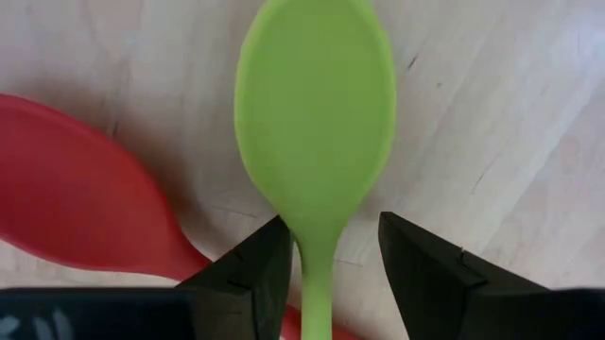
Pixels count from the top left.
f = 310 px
Query: Which way should the wrist shift in the image, right or left, to go from hovering above the red spoon @ (x=87, y=217) to hovering above the green spoon @ (x=316, y=85)?
a) left
b) right
Result: b)
Query: If rows were numbered upward starting from the bottom edge, which of the red spoon @ (x=87, y=217) or the green spoon @ (x=316, y=85) would be in a higher-numbered row?
a) the green spoon
b) the red spoon
Result: a)
Query: Suppose the red spoon @ (x=87, y=217) gets packed so it sits right over the green spoon @ (x=316, y=85). In the photo, does the red spoon @ (x=87, y=217) move right or left?
a) right
b) left
Result: a)
